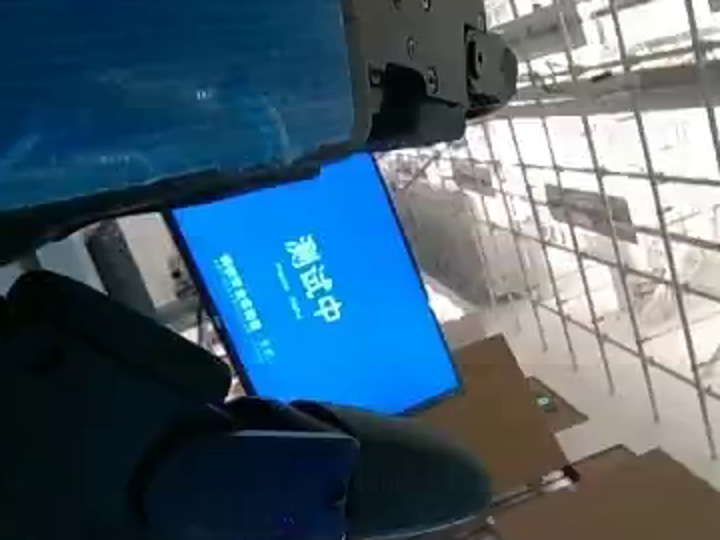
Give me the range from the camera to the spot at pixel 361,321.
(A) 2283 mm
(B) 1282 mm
(B) 1282 mm
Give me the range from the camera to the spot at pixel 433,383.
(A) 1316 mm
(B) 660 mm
(A) 1316 mm
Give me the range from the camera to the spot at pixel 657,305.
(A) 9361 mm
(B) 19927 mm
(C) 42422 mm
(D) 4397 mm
(D) 4397 mm
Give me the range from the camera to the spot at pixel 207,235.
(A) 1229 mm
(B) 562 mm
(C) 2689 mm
(A) 1229 mm
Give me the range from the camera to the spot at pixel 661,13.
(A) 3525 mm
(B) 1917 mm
(A) 3525 mm
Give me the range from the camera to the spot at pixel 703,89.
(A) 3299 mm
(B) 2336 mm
(A) 3299 mm
